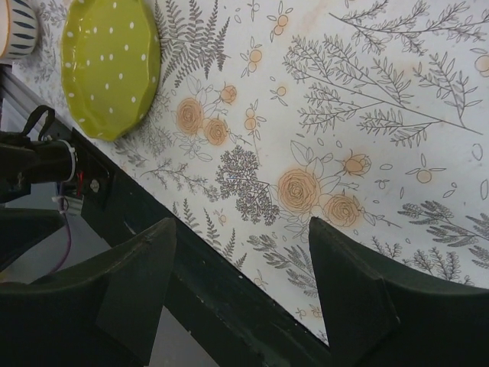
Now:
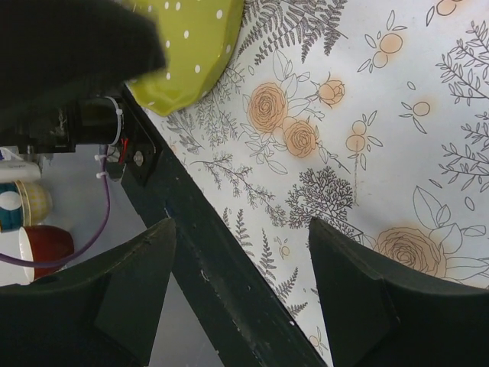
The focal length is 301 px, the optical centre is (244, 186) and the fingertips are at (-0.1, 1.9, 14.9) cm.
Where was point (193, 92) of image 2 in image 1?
[132, 117]
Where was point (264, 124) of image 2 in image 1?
[190, 128]
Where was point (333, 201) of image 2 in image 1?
[246, 168]
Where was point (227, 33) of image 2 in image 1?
[150, 68]
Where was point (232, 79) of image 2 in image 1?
[161, 102]
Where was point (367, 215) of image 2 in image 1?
[268, 170]
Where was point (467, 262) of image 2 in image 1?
[329, 179]
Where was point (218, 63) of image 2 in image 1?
[147, 91]
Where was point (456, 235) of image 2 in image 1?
[319, 164]
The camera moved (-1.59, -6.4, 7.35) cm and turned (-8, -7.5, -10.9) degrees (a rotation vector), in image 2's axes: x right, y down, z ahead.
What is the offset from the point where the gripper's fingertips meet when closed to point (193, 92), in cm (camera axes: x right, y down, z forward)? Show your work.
Match in image 1: (132, 117)
Lens distortion: small
Without the rotation = (132, 117) rotated by (8, 7.5, 10.9) degrees = (190, 58)
Disparity in y = 58 − 92 = -34 px
Pixels from centre = 58 − 186 = -128 px
Depth = (focal length × move down − pixels from centre × move ahead) ÷ disparity = (301 × (-6.4) − (-128) × 7.35) ÷ (-34) = (-1926.4 − (-940.8)) ÷ (-34) = -985.6 ÷ (-34) = 29.0 cm
Right of the camera = (x − centre x) × depth ÷ focal length = (193 − 244) × 29.0 ÷ 301 = -4.9 cm
Down from the camera = (y − centre y) × depth ÷ focal length = (92 − 186) × 29.0 ÷ 301 = -9.1 cm
From the fingertips = (right, down, depth) − fingertips = (-4.9, -9.1, 29.0) − (-0.1, 1.9, 14.9) = (-4.8, -11.0, 14.1) cm
If I closed now, would that point be between the fingertips? no
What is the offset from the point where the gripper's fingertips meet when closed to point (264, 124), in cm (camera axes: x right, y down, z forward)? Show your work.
Match in image 1: (190, 128)
Lens distortion: small
Without the rotation = (190, 128) rotated by (8, 7.5, 10.9) degrees = (245, 78)
Disparity in y = 78 − 124 = -46 px
Pixels from centre = 78 − 186 = -108 px
Depth = (focal length × move down − pixels from centre × move ahead) ÷ disparity = (301 × (-6.4) − (-108) × 7.35) ÷ (-46) = (-1926.4 − (-793.8)) ÷ (-46) = -1132.6 ÷ (-46) = 24.6 cm
Right of the camera = (x − centre x) × depth ÷ focal length = (264 − 244) × 24.6 ÷ 301 = 1.6 cm
Down from the camera = (y − centre y) × depth ÷ focal length = (124 − 186) × 24.6 ÷ 301 = -5.1 cm
From the fingertips = (right, down, depth) − fingertips = (1.6, -5.1, 24.6) − (-0.1, 1.9, 14.9) = (1.7, -7.0, 9.7) cm
If I closed now, would that point be between the fingertips? no
